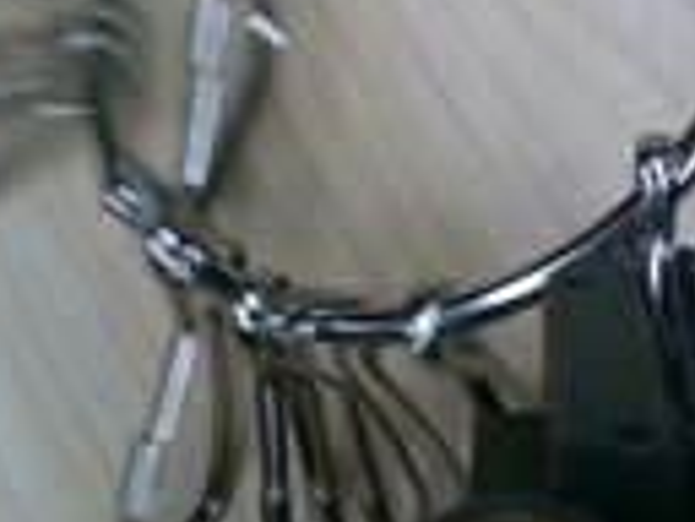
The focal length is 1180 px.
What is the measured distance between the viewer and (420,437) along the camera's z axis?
0.133 metres

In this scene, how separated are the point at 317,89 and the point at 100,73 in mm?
28

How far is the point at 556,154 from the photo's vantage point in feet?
0.462

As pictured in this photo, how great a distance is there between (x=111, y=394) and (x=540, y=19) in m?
0.070

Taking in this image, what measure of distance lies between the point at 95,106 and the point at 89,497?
0.048 meters

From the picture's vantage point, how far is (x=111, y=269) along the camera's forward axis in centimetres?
15.2

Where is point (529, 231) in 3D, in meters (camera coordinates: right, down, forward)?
(0.022, -0.004, 0.141)

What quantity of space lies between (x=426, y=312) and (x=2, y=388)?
0.176 feet

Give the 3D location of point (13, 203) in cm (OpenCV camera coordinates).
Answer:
(-4.1, -0.7, 15.6)

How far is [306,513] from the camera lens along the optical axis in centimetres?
14.5

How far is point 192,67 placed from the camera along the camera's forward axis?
0.153 meters

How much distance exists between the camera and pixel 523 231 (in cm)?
14.1

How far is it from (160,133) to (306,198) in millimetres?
20

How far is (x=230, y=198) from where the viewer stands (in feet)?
0.492

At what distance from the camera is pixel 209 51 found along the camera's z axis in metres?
0.152

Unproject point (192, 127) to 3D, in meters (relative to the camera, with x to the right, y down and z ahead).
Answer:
(-0.018, -0.016, 0.152)

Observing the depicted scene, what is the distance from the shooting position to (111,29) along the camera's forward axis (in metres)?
0.156

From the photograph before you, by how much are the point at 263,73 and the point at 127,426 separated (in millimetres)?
46
